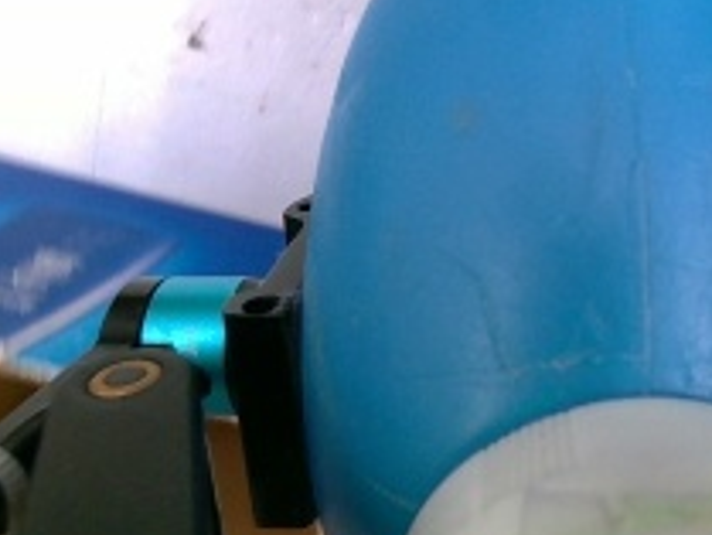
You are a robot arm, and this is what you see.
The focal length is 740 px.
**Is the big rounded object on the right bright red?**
No, it's blue.

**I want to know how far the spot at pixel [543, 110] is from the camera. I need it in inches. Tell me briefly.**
Roughly 2.7 in.

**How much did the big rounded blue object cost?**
The photo can't tell me its price.

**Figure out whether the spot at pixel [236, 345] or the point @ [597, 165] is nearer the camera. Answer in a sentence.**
It looks like the point @ [597, 165] is nearer.

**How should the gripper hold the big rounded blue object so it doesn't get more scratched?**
Gently, with soft, even pressure.

